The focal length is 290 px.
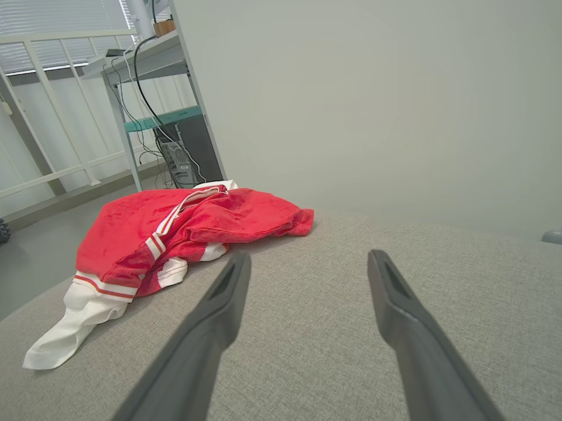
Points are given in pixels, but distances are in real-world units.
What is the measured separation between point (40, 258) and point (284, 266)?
199.3 centimetres

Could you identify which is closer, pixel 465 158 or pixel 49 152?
pixel 465 158

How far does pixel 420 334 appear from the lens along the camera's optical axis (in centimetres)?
6.7

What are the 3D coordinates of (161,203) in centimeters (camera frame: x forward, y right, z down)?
(43.5, -17.4, -0.9)

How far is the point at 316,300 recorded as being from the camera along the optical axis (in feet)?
0.865

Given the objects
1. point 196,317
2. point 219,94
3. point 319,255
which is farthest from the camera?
point 219,94

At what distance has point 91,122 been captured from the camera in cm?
239.8

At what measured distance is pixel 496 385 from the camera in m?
0.163

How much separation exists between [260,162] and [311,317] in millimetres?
699

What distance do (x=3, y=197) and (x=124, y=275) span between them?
2638mm

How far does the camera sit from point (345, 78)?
0.611m

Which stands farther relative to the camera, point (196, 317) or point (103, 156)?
point (103, 156)

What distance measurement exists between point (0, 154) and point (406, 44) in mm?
2719

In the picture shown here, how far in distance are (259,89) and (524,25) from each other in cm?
57.4

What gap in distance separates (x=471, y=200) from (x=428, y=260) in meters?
0.356

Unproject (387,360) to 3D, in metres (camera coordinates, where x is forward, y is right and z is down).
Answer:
(0.195, 0.074, 0.106)

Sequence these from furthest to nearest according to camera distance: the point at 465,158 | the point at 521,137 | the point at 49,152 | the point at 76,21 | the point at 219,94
the point at 49,152 → the point at 76,21 → the point at 219,94 → the point at 465,158 → the point at 521,137

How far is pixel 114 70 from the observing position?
4.078 ft

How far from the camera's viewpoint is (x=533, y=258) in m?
0.266

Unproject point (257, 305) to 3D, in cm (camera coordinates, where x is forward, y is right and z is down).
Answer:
(27.8, -2.2, 9.1)

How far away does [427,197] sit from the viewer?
23.93 inches

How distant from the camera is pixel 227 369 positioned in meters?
0.222
